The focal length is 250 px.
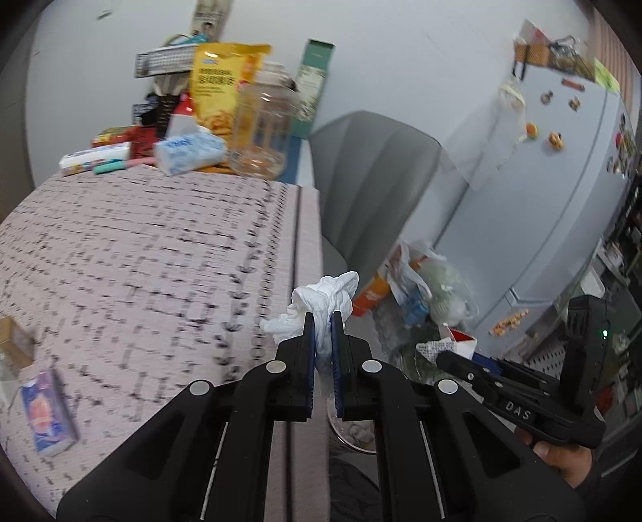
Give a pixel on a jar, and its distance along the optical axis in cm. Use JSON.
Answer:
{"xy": [261, 129], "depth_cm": 40.3}

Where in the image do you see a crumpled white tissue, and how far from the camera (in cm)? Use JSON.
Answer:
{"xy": [327, 291], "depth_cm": 13.6}

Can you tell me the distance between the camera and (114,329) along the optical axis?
165mm

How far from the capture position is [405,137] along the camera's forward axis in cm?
62.1

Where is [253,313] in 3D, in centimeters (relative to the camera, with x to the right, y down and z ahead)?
(-6.6, 5.5, 23.2)

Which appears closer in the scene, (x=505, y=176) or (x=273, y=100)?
(x=273, y=100)

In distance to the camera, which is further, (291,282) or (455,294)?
(455,294)

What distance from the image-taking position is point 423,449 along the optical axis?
0.041 m

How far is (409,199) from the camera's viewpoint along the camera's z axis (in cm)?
53.8

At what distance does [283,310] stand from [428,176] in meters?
0.486

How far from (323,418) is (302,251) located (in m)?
0.207

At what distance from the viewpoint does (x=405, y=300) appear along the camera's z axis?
995mm

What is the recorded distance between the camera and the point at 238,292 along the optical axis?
24.5 cm

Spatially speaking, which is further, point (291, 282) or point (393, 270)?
point (393, 270)

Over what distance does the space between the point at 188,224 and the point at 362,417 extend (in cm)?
32.0

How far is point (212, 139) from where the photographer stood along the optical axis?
43.0cm

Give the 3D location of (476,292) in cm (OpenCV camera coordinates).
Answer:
(63.3, 14.3, 85.6)

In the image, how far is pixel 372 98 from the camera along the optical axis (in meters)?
0.738

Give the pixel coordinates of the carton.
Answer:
(456, 341)

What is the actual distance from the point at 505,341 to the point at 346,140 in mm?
1154

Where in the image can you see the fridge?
(542, 201)

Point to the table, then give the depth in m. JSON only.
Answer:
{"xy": [161, 261], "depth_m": 0.243}
